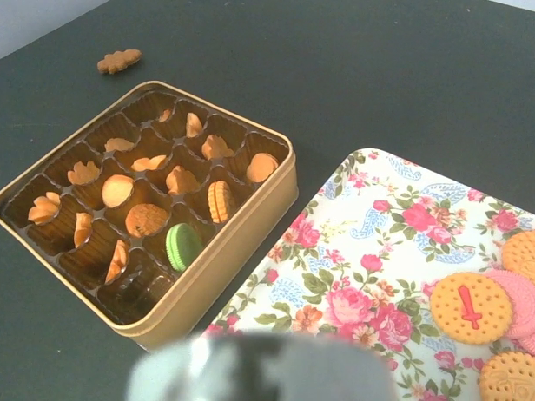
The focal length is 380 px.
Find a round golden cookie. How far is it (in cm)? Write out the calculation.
Location: (470, 300)
Endpoints: (471, 272), (471, 344)
Size in the image = 344 - 272 = 72 px
Real size ≈ 4.6 cm
Distance = focal length * real size / size in the image = 380 * 4.6 / 72 = 24.3 cm
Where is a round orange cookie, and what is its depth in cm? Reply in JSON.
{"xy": [518, 377], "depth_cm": 21.8}
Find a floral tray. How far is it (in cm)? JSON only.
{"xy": [396, 227], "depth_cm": 29.7}
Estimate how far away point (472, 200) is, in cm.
29.7
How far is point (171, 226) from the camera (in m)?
0.278
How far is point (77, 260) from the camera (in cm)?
26.9
